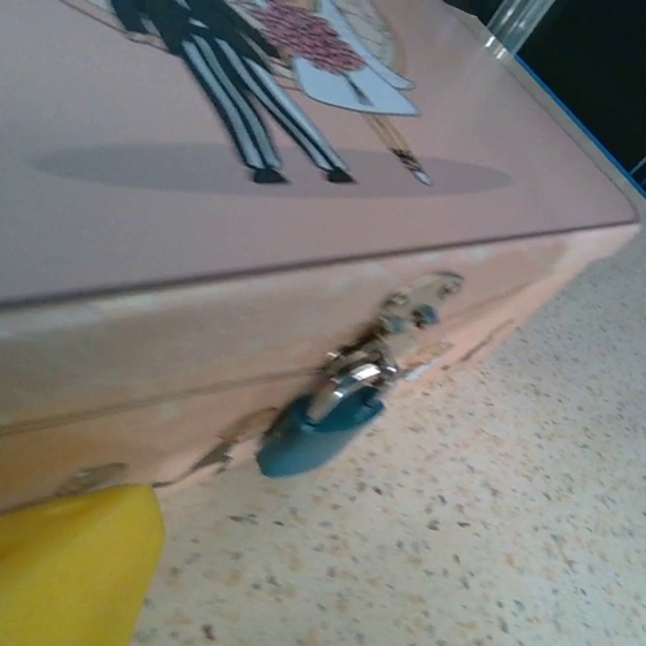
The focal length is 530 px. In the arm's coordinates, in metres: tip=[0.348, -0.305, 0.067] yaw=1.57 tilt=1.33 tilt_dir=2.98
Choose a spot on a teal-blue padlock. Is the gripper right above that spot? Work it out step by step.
Teal-blue padlock: at (322, 428)
Where the gripper would land: (285, 603)
Error right in the image ≈ -0.011 m (as if seen from straight overhead; perspective puts the point's pixel right of the landing spot)
Error up in the image ≈ 0.024 m
Image right, in the arm's axes = (cos(yaw), sin(yaw)) = (cos(1.57), sin(1.57)) = (0.001, 1.000)
Image up, in the arm's axes = (-sin(yaw), cos(yaw)) = (-1.000, 0.001)
Move = error right * image right + error up * image up = -0.011 * (0.001, 1.000) + 0.024 * (-1.000, 0.001) = (-0.024, -0.011) m
New position = tip + move = (0.348, -0.305) + (-0.024, -0.011) = (0.324, -0.316) m
Distance to move = sqrt((-0.024)^2 + (-0.011)^2) = 0.026 m
Lined up (within 0.02 m)? 0.026 >= 0.02, so no
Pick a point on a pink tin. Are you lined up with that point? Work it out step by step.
Pink tin: at (172, 202)
Where the gripper would land: (285, 603)
Error right in the image ≈ -0.054 m
Error up in the image ≈ 0.014 m
Image right, in the arm's axes = (cos(yaw), sin(yaw)) = (cos(1.57), sin(1.57)) = (0.001, 1.000)
Image up, in the arm's axes = (-sin(yaw), cos(yaw)) = (-1.000, 0.001)
Move = error right * image right + error up * image up = -0.054 * (0.001, 1.000) + 0.014 * (-1.000, 0.001) = (-0.014, -0.054) m
New position = tip + move = (0.348, -0.305) + (-0.014, -0.054) = (0.334, -0.359) m
Distance to move = sqrt((-0.014)^2 + (-0.054)^2) = 0.056 m
Lined up (within 0.02 m)? 0.056 >= 0.02, so no
